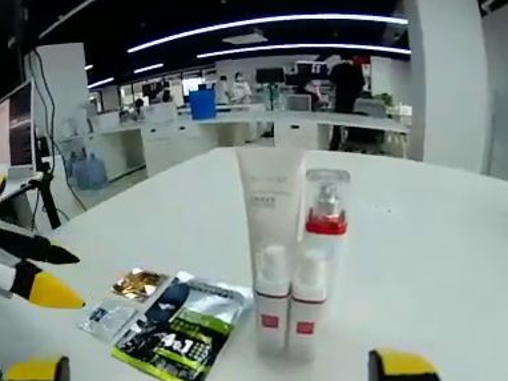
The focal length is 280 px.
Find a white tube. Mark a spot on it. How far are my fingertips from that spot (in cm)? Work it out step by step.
Where the fingertips would meet: at (242, 346), depth ≈ 12.8 cm
White tube: at (271, 171), depth ≈ 22.5 cm
Forward = object depth - fingertip depth = 22.5 - 12.8 = 9.7 cm
Right of the fingertips ≈ 3.3 cm
Down from the fingertips ≈ -10.6 cm
Straight-line distance = sqrt(forward^2 + right^2 + down^2) = sqrt(9.7^2 + 3.3^2 + (-10.6)^2) = 14.7 cm
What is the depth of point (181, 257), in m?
0.433
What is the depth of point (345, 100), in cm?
323.0
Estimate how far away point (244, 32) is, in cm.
454.9
